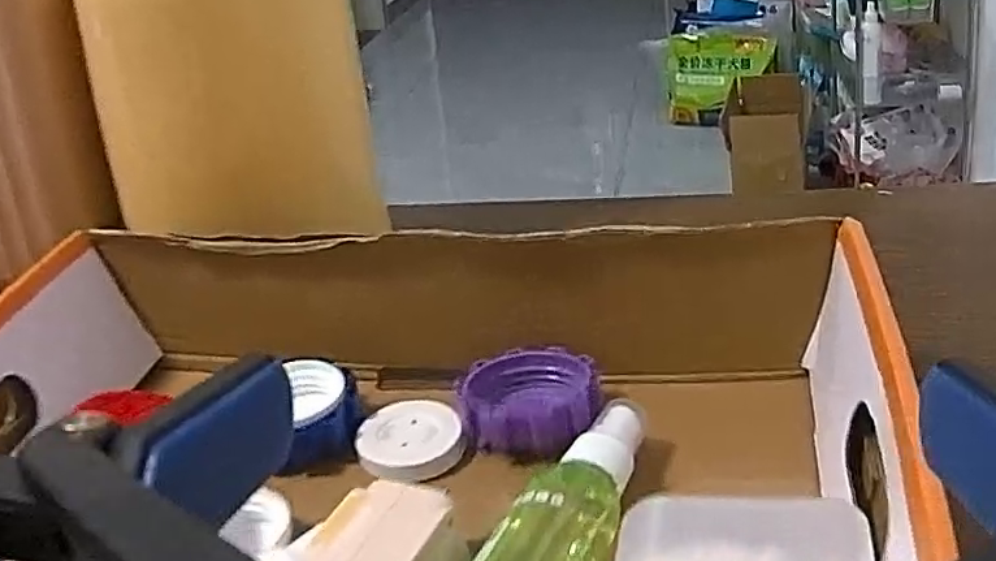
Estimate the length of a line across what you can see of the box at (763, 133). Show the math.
Actual span ≈ 17.4 cm
Opposite edges: (724, 133), (804, 133)
Apparent span = 804 − 724 = 80 px
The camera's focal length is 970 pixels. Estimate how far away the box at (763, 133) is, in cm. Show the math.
Distance from the camera = focal length × actual span / apparent span = 970 × 17.4 / 80 = 211.0 cm
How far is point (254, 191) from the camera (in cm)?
43.4
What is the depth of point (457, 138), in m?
2.908
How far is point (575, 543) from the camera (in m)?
0.259
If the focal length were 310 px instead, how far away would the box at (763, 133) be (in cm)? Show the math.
Distance from the camera = focal length × actual span / apparent span = 310 × 17.4 / 80 = 67.4 cm
